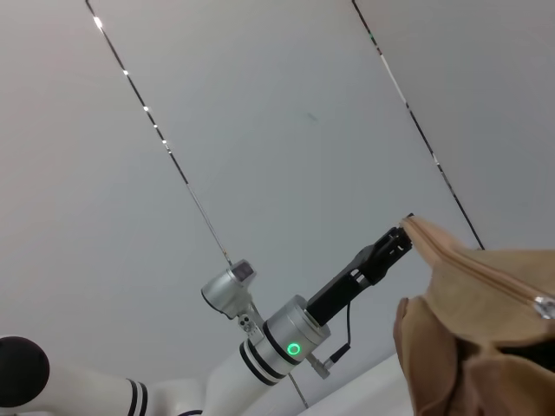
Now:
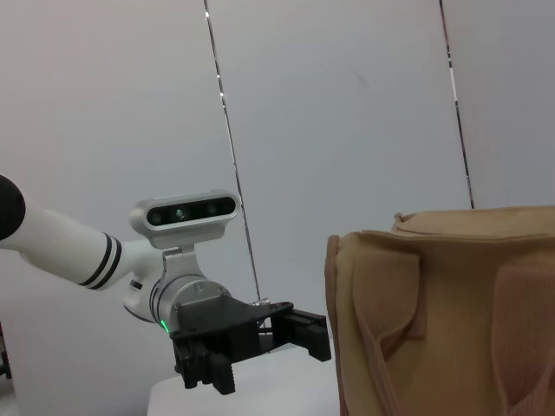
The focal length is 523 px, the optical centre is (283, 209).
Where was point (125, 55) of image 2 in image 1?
[77, 169]
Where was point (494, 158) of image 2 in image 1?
[461, 151]
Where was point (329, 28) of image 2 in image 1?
[264, 78]
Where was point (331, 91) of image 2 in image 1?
[285, 137]
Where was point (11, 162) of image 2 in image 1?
[2, 308]
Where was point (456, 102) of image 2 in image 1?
[408, 107]
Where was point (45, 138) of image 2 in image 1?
[27, 274]
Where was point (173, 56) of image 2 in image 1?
[124, 155]
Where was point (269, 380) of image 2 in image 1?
out of view
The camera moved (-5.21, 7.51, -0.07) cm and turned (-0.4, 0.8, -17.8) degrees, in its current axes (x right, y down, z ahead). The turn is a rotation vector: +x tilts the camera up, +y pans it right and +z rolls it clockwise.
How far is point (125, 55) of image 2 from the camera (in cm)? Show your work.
Same point in image 1: (77, 169)
Lens distortion: small
Corrected for the turn = (77, 169) rotated by (0.4, -0.8, 17.8) degrees = (91, 103)
Parallax in y = 103 - 55 = 48 px
Pixels from centre = 103 - 209 = -106 px
Depth = (focal length * move down - pixels from centre * move ahead) / parallax = (523 * 7.51 - (-106) * (-0.07)) / 48 = (3927.73 - 7.42) / 48 = 3920.31 / 48 = 81.7 cm
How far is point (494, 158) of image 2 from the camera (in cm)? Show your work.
Same point in image 1: (461, 151)
Lens distortion: small
Corrected for the turn = (461, 151) rotated by (0.4, -0.8, 17.8) degrees = (463, 203)
Parallax in y = 203 - 158 = 45 px
Pixels from centre = 203 - 209 = -6 px
Depth = (focal length * move down - pixels from centre * move ahead) / parallax = (523 * 7.51 - (-6) * (-0.07)) / 45 = (3927.73 - 0.42) / 45 = 3927.31 / 45 = 87.3 cm
